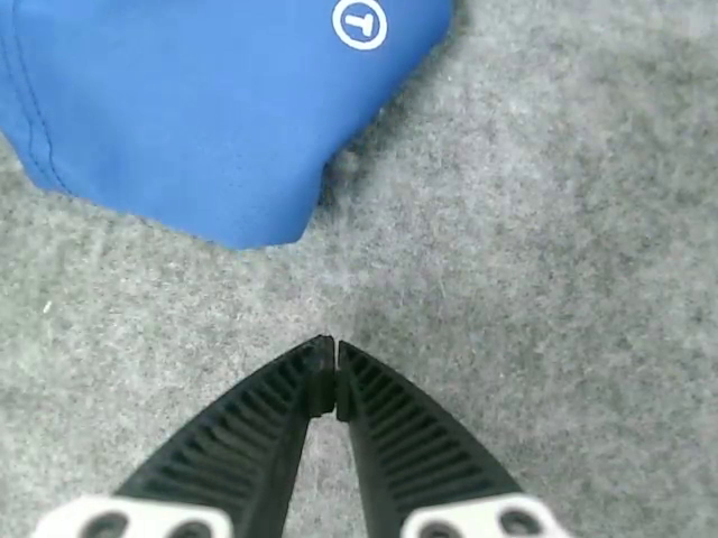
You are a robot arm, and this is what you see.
Operator: Measure pixel column 545, row 457 to pixel column 239, row 499, straight line. In inches, please. Answer in JSON.
Robot: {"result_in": 3.3}
Operator: what is the distance from camera to pixel column 113, row 288 minus the distance to pixel column 239, row 499
In inches, please. Answer in JSON.
Robot: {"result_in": 2.6}
Operator: From the camera's point of view, which is nearer: pixel column 46, row 365 or pixel column 242, row 194? Answer in JSON.
Robot: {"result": "pixel column 242, row 194"}
Operator: Distance of pixel column 690, row 150 from the lens in inches? Answer in JSON.
Robot: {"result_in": 5.4}
Operator: Judging from the image, how far is pixel column 690, row 150 from pixel column 46, row 365 in inches? Answer in JSON.
Robot: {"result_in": 7.4}
Operator: how far is it pixel column 38, row 114 to pixel column 113, row 288
In inches, please. Answer in JSON.
Robot: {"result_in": 2.0}
Operator: Are the camera and pixel column 38, row 114 separated by more than 4 in? Answer in JSON.
Robot: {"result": true}
Operator: Give me the depth of pixel column 545, row 457. In inches, please. Answer in JSON.
Robot: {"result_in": 5.2}
